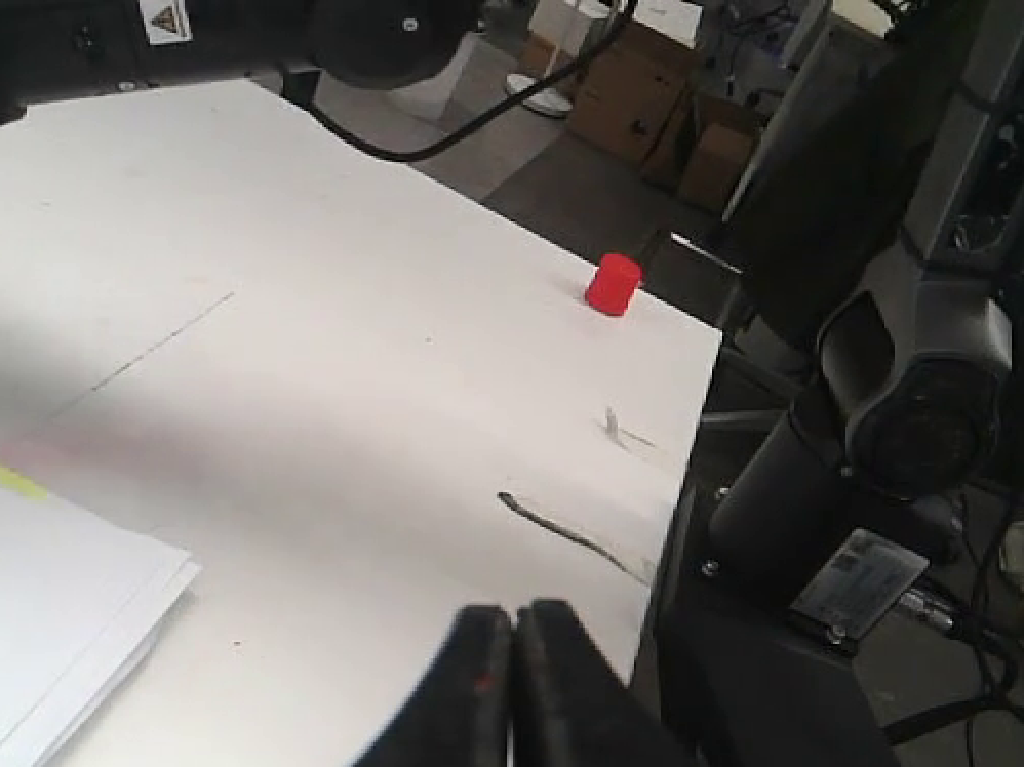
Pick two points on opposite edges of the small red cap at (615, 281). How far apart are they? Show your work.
Real span ≈ 4.2 cm
Opposite edges: (601, 311), (627, 259)
Apparent span = sqrt((627 - 601)^2 + (311 - 259)^2) = 58 px
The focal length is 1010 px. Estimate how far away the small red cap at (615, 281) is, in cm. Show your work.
Depth = focal length * real span / apparent span = 1010 * 4.2 / 58 = 73.1 cm
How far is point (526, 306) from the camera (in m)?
0.72
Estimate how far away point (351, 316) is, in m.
0.62
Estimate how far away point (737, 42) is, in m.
3.61
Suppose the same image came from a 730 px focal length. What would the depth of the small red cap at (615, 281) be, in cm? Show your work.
Depth = focal length * real span / apparent span = 730 * 4.2 / 58 = 52.9 cm
